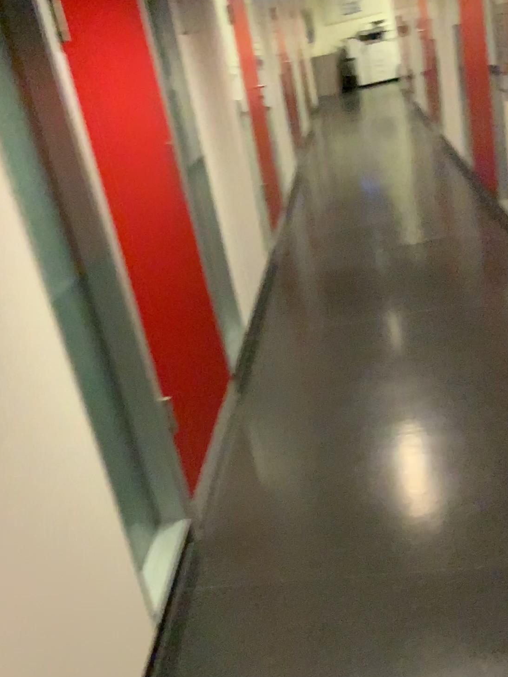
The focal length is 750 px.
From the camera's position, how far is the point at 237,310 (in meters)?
3.91

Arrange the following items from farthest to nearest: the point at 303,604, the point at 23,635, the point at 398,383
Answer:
the point at 398,383 > the point at 303,604 > the point at 23,635

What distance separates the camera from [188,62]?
3.52 m

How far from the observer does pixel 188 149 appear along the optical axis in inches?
128

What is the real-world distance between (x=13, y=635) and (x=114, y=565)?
0.51 meters

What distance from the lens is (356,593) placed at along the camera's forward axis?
2.02 metres

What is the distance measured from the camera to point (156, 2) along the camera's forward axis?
3.12 metres

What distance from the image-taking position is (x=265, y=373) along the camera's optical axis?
3449mm

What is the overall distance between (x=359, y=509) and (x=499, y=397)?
2.68 ft

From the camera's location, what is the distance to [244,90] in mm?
5037

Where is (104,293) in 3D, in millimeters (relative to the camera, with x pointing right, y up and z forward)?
(-416, 126, 2062)

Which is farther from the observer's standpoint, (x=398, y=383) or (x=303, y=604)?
(x=398, y=383)

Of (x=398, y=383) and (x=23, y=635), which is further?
(x=398, y=383)

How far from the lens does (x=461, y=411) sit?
2802 millimetres

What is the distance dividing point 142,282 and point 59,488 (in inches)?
36.1

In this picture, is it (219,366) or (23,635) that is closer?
(23,635)

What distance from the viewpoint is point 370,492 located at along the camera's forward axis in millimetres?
2444

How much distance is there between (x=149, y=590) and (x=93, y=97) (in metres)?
1.39

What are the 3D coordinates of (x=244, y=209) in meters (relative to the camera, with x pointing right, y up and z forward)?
(-0.06, 0.77, 4.49)

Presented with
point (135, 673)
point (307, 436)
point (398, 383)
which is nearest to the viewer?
point (135, 673)

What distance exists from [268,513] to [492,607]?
799mm

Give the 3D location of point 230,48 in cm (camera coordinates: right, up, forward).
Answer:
(-15, 183, 475)

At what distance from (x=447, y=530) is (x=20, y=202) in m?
1.50
